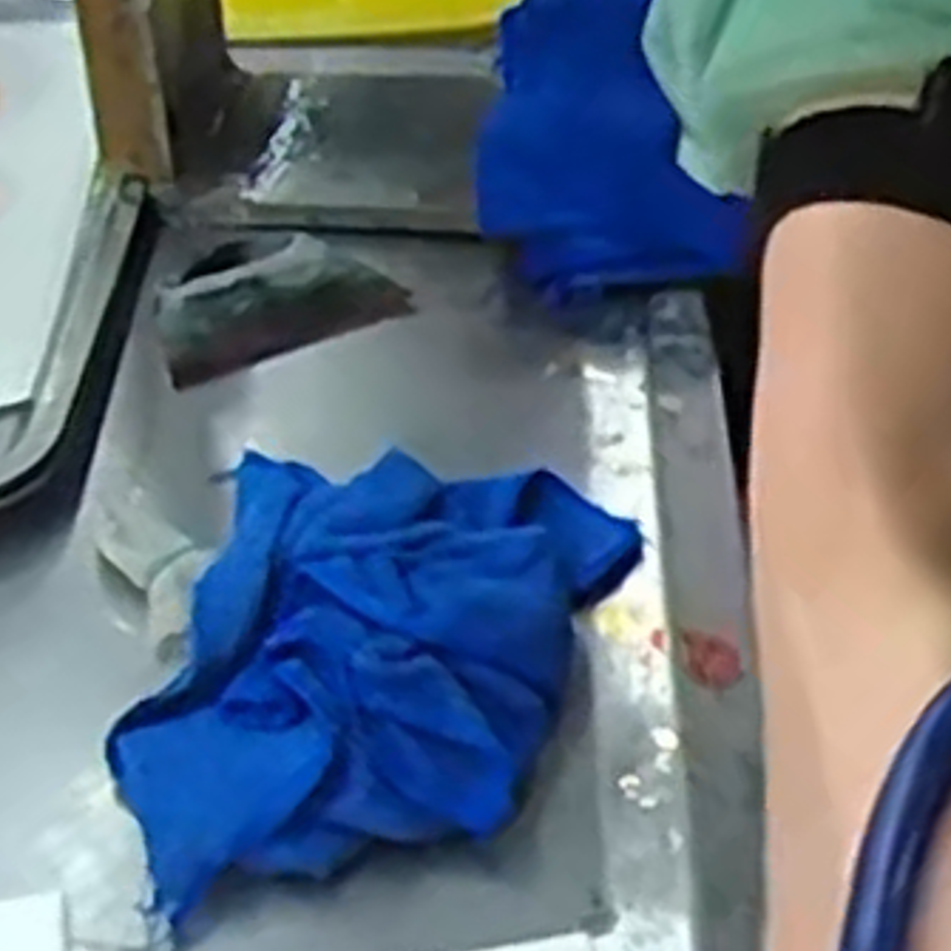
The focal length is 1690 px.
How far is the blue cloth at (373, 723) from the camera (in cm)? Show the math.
Endpoints: (407, 453), (172, 935)
Real size ≈ 14.2 cm
Apparent size = √((407 - 172)² + (935 - 453)²) = 536 px
Distance = focal length × real size / apparent size = 1690 × 14.2 / 536 = 44.8 cm
